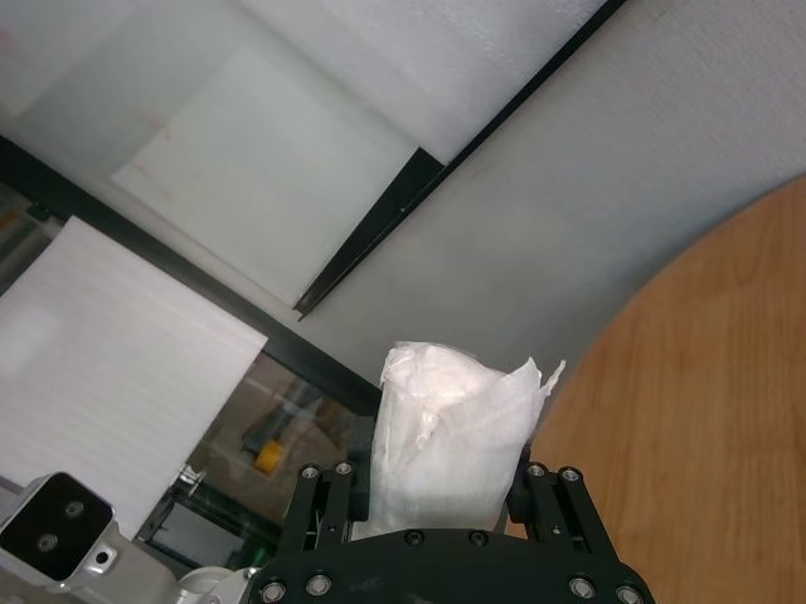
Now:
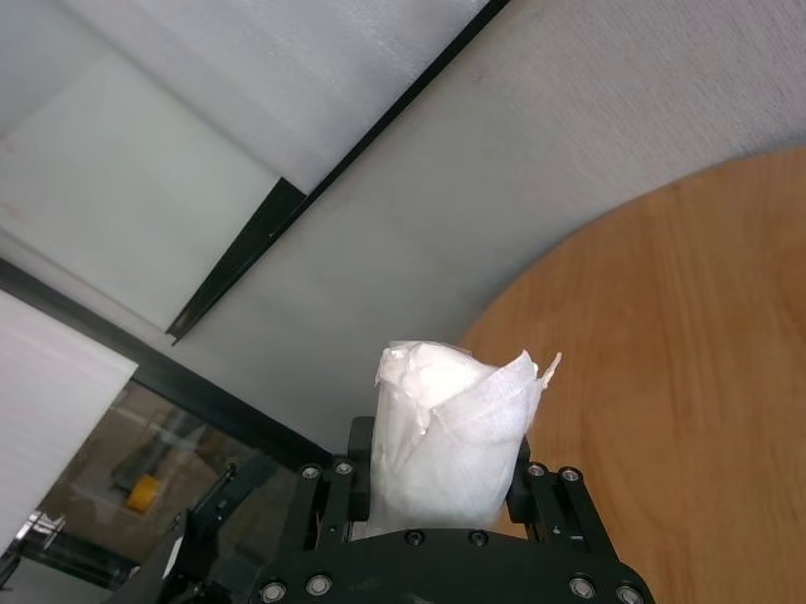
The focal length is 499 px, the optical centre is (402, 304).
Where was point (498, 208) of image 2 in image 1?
[664, 171]
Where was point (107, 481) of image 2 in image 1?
[239, 443]
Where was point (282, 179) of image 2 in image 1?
[420, 149]
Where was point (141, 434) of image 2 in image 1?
[267, 403]
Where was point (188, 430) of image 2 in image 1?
[307, 402]
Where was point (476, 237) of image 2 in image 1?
[633, 205]
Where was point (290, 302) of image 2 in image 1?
[416, 279]
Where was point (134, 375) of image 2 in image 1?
[264, 348]
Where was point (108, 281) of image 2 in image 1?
[245, 259]
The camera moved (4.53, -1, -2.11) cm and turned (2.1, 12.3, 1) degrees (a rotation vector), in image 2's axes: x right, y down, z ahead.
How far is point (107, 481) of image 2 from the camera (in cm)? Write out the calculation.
In image 1: (239, 443)
Lens distortion: small
Without the rotation = (239, 443) rotated by (-2.1, -12.3, -1) degrees = (110, 483)
Shift in x = 110 − 107 = 3 px, too small to triangulate
Depth ≈ 345.8 cm
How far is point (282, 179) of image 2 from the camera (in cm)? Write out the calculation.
In image 1: (420, 149)
Lens distortion: small
Without the rotation = (420, 149) rotated by (-2.1, -12.3, -1) degrees = (310, 167)
Shift in x = 310 − 282 = 28 px
Pixels from centre = 310 − 402 = -92 px
Depth = (focal length × move right − pixels from centre × move ahead) ÷ shift = (499 × 4.53 − (-92) × (-2.11)) ÷ 28 = (2260.47 − 194.12) ÷ 28 = 2066.35 ÷ 28 = 73.8 cm
